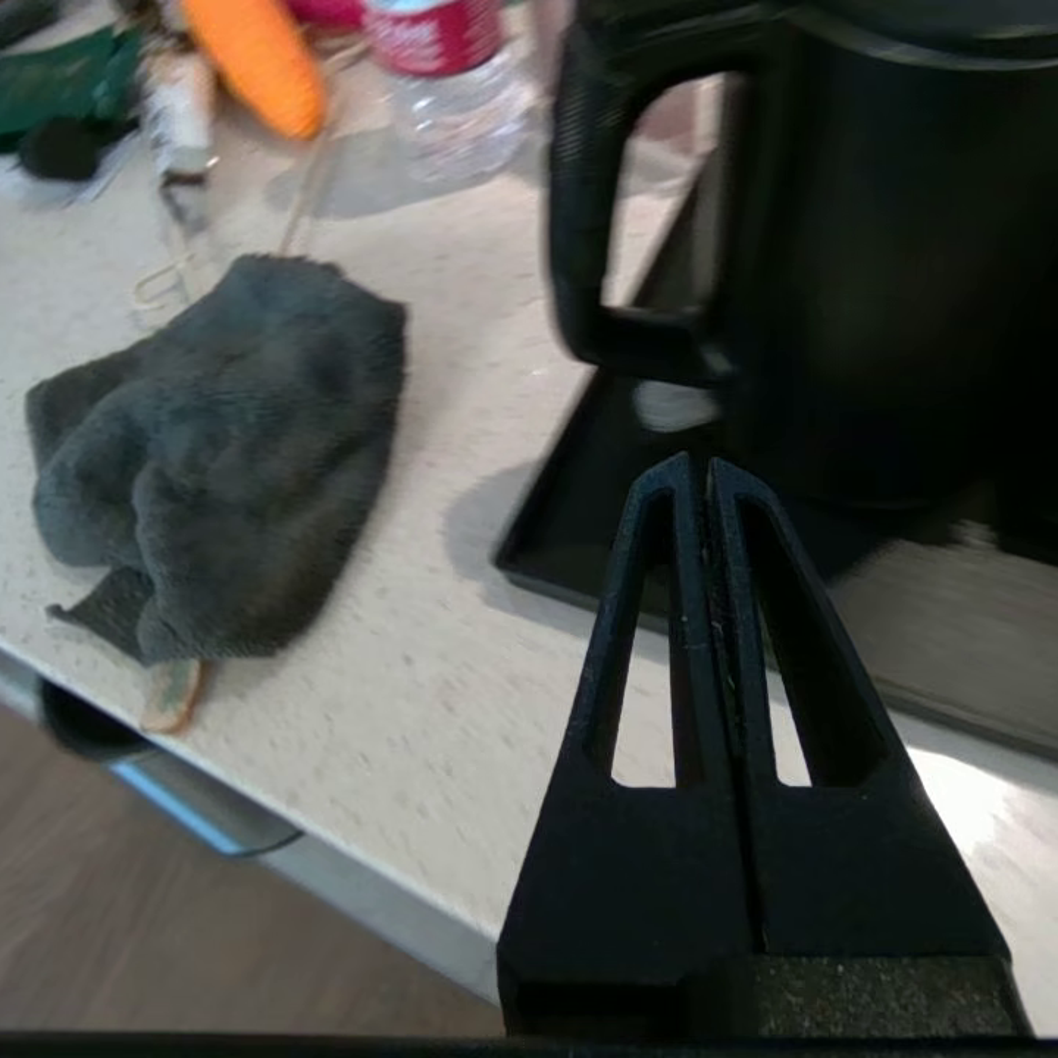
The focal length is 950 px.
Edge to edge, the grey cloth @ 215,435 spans 138 mm.
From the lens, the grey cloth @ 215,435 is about 365 mm away.
